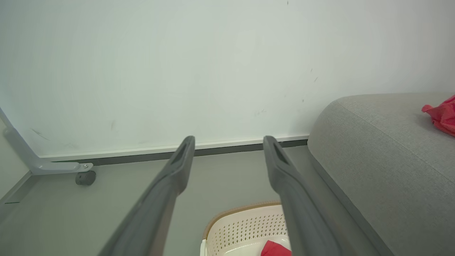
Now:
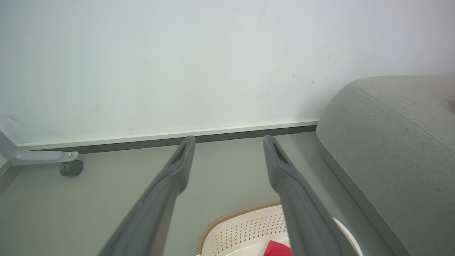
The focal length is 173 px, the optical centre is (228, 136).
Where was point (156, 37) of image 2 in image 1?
[167, 65]
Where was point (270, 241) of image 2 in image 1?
[267, 241]
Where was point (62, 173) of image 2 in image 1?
[77, 182]
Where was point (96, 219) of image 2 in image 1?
[108, 224]
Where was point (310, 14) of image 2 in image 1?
[295, 45]
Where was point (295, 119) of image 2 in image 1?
[288, 134]
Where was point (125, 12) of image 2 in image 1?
[143, 46]
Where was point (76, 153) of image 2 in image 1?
[91, 164]
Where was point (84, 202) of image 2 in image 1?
[96, 209]
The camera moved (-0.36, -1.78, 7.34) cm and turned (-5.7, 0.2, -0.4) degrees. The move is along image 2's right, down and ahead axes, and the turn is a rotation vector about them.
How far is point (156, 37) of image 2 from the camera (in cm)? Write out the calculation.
In image 1: (167, 65)
Lens distortion: small
Without the rotation = (167, 65) rotated by (5.7, -0.2, 0.4) degrees = (164, 43)
Parallax in x = 164 − 156 = 8 px, too small to triangulate
Depth ≈ 45.9 cm
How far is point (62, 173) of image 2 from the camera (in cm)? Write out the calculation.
In image 1: (77, 182)
Lens distortion: too large to triangulate
Depth ≈ 52.9 cm
